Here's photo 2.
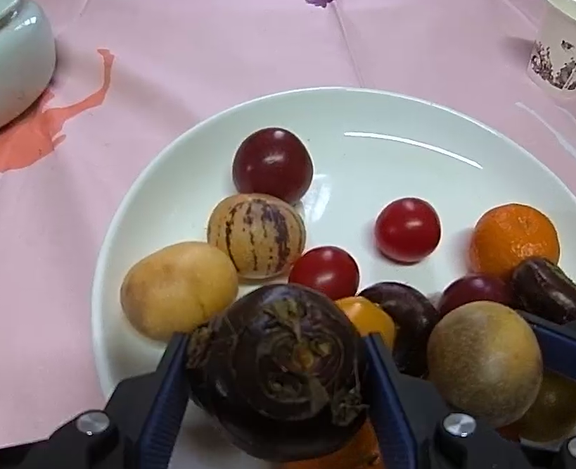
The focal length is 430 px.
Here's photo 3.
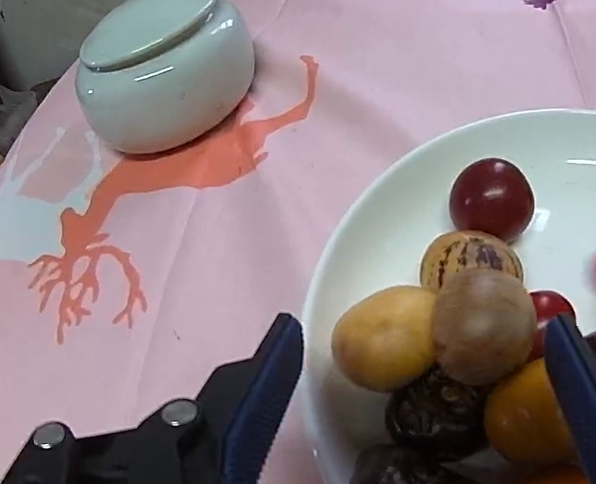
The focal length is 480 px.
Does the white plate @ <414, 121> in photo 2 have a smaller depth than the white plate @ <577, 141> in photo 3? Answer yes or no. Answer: No.
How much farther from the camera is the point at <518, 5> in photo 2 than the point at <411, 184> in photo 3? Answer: 21.6 cm.
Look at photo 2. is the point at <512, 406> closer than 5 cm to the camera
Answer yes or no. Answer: No.
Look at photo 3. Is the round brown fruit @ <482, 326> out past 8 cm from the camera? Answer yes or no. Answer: Yes.
